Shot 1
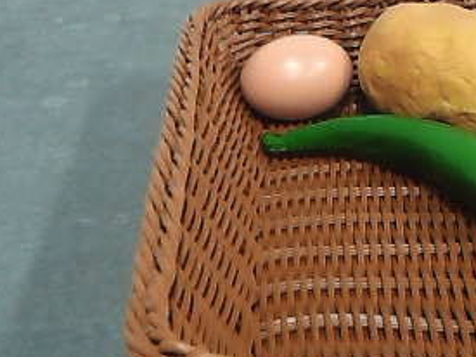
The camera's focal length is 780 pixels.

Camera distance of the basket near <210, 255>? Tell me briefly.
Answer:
I'd estimate 27.7 cm.
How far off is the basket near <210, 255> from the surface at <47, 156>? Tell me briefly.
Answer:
17.3 cm
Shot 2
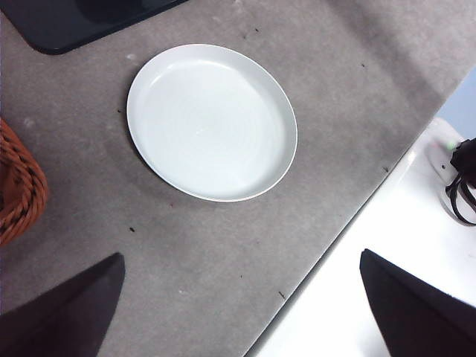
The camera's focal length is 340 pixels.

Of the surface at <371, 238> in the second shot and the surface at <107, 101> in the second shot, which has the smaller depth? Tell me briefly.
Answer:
The surface at <107, 101> in the second shot is nearer the lens.
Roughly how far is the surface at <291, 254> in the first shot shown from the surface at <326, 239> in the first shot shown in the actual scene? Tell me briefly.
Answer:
I'd say 1.7 cm.
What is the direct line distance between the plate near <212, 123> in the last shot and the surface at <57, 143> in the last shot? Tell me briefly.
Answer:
Around 15.1 cm.
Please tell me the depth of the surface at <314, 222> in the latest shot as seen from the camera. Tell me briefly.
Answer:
It's 37.8 cm away.
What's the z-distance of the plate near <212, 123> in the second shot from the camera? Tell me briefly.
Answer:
37.1 cm, roughly.
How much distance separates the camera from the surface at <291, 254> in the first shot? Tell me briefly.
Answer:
Approximately 32.3 cm.
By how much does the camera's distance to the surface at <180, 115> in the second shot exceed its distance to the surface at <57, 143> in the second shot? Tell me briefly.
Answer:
The gap is 4.8 cm.
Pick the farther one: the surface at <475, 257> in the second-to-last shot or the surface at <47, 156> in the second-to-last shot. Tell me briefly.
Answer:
My answer is the surface at <47, 156> in the second-to-last shot.
